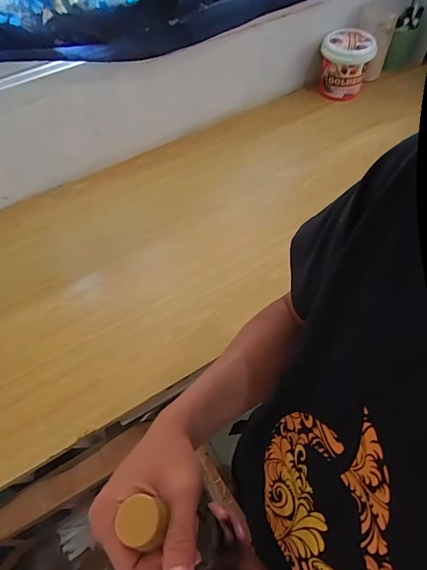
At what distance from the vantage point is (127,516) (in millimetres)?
251

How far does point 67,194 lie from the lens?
34.21 inches

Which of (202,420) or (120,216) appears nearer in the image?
(202,420)

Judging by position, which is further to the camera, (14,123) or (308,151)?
(308,151)

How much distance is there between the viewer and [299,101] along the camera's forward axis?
1047 millimetres

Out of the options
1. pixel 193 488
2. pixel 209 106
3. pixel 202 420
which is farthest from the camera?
pixel 209 106

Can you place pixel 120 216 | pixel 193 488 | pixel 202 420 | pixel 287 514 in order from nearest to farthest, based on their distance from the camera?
pixel 193 488 → pixel 202 420 → pixel 287 514 → pixel 120 216

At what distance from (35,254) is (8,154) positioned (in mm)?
219

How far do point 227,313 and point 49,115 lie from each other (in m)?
0.521

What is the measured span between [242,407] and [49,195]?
680 millimetres

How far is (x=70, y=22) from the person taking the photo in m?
0.650

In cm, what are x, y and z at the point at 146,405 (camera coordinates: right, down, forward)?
(-11.1, 19.9, 64.6)

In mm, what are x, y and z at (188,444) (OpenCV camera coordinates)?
(-20, 129, 316)

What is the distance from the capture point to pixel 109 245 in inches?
31.59

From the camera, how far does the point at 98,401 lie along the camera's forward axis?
635mm

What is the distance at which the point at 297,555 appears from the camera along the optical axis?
39.8cm

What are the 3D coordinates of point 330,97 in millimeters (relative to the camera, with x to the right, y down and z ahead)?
(308, -494, 1031)

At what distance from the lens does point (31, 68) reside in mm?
702

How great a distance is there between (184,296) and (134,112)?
1.345ft

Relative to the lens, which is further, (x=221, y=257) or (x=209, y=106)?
(x=209, y=106)

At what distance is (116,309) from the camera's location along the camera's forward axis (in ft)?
2.387

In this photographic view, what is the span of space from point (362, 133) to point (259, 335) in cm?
74.5

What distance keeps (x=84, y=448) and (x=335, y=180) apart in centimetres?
76.2
